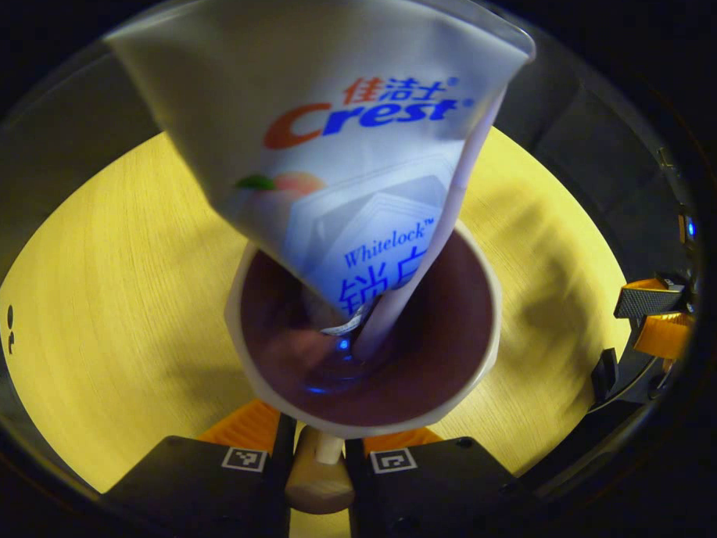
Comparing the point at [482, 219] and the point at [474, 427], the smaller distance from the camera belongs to the point at [474, 427].
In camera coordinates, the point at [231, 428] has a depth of three inches.
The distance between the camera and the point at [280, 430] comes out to three inches.
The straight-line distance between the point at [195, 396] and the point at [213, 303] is four inches.
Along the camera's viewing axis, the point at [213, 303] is seven inches out.
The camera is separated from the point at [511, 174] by twelve inches.
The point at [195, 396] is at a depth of six inches.
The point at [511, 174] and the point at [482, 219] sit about six inches from each other.
